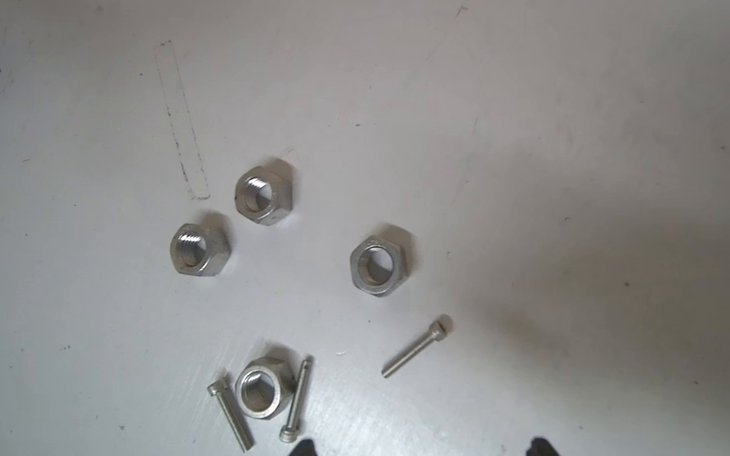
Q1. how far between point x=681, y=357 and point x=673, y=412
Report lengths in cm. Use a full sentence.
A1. The Euclidean distance from point x=681, y=357 to point x=673, y=412 measures 2.1cm.

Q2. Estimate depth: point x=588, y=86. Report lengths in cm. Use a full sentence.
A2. The estimated depth of point x=588, y=86 from the camera is 15.8cm.

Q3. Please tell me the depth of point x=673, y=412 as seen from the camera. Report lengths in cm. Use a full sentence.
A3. Seen from the camera, point x=673, y=412 lies at a depth of 13.2cm.

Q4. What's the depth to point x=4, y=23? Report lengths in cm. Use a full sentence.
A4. Looking through the camera, point x=4, y=23 is about 27.5cm away.

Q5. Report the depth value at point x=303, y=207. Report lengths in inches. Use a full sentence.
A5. The camera is separated from point x=303, y=207 by 7.7in.

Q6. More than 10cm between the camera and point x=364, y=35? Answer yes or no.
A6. Yes

